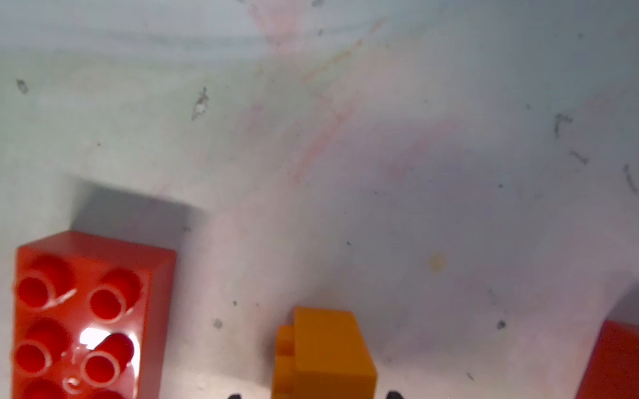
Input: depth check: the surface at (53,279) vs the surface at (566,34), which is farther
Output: The surface at (566,34)
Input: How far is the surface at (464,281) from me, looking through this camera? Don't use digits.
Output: Four inches
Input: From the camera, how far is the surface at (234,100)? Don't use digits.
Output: Four inches
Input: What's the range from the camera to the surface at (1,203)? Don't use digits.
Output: Three inches
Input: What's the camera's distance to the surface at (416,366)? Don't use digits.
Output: Four inches
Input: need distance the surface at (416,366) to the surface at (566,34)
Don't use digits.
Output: Four inches
